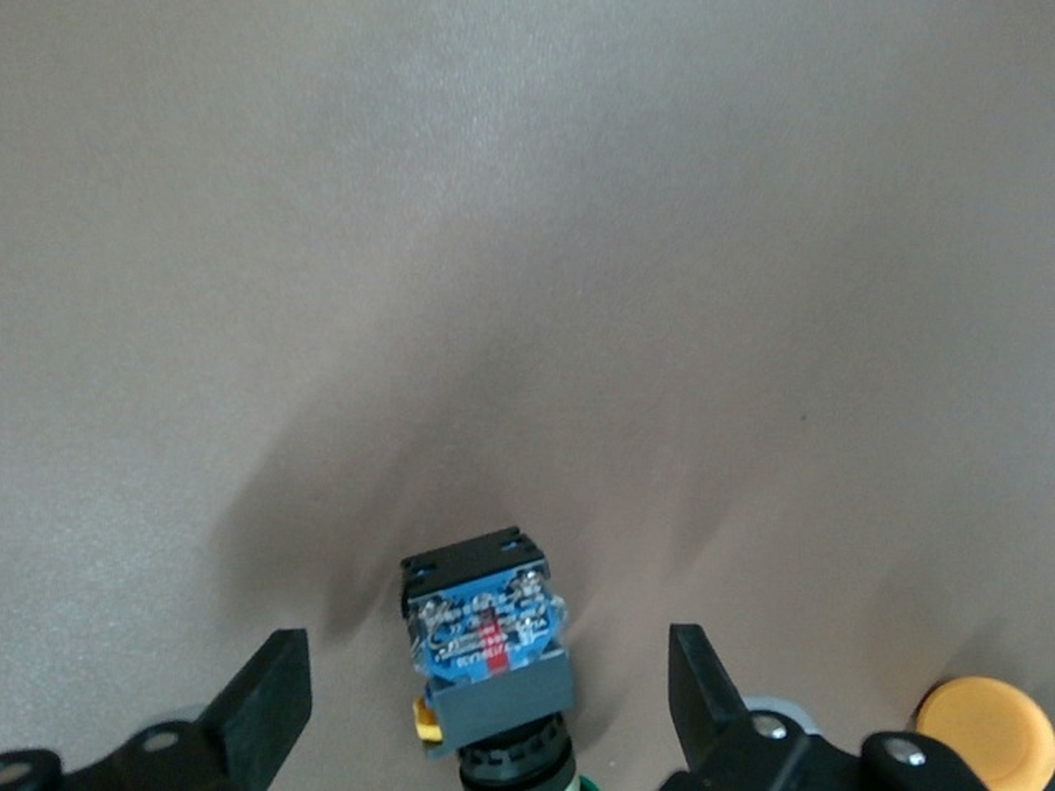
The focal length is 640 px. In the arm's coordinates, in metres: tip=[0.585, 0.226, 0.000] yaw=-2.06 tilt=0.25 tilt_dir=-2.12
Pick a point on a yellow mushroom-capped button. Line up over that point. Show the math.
Yellow mushroom-capped button: at (1001, 734)
Going straight down, the gripper lands at: (492, 644)
Gap right in the image ≈ 0.160 m
Gap up in the image ≈ -0.049 m
Image right, in the arm's axes = (cos(yaw), sin(yaw)) = (cos(-2.06), sin(-2.06)) = (-0.470, -0.883)
Image up, in the arm's axes = (-sin(yaw), cos(yaw)) = (0.883, -0.470)
Move = gap right · image right + gap up · image up = 0.160 · (-0.470, -0.883) + (-0.049) · (0.883, -0.470) = (-0.118, -0.118) m
Target = tip + move = (0.585, 0.226) + (-0.118, -0.118) = (0.467, 0.108) m
Distance to move = √((-0.118)² + (-0.118)²) = 0.167 m
Lined up to begin with (within 0.02 m)? 0.167 ≥ 0.02, so no
